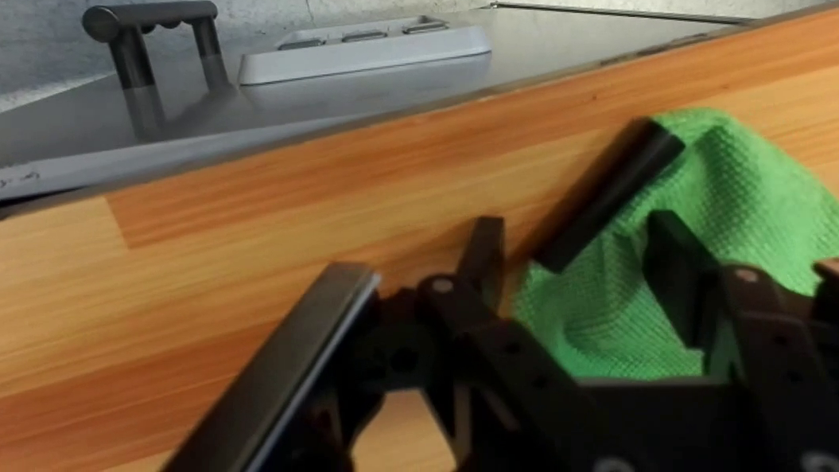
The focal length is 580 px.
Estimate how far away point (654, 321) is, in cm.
17.2
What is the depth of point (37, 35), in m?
0.684
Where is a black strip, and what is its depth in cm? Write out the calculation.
Position in the image: (609, 197)
Endpoints: (550, 269), (667, 130)
Size in pixels = sqrt((667 - 550)**2 + (269 - 130)**2) = 182 px
Physical size ~ 5.1 cm
Depth = focal length * physical size / size in pixels = 580 * 5.1 / 182 = 16.3 cm
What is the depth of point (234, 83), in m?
0.278
